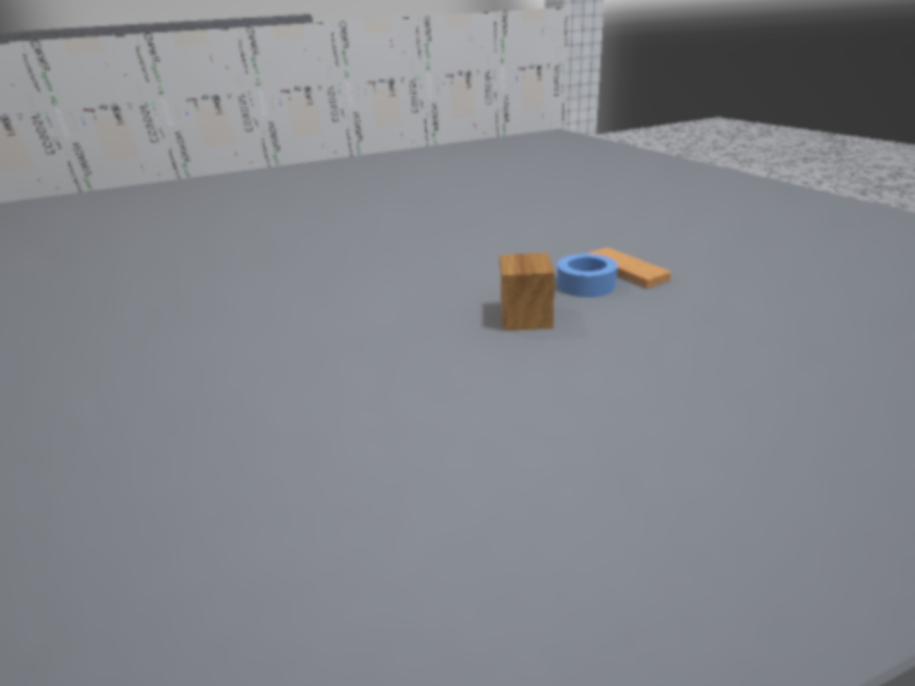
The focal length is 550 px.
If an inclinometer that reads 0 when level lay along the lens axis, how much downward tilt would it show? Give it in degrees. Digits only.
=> 29
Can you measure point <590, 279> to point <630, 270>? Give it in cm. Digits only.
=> 5
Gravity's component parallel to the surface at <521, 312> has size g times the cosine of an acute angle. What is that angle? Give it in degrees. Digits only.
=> 0
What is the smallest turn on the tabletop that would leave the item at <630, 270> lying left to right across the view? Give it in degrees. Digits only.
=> 61
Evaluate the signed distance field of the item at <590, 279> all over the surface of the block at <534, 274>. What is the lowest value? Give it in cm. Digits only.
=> 3
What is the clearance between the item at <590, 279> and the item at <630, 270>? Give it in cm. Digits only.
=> 1
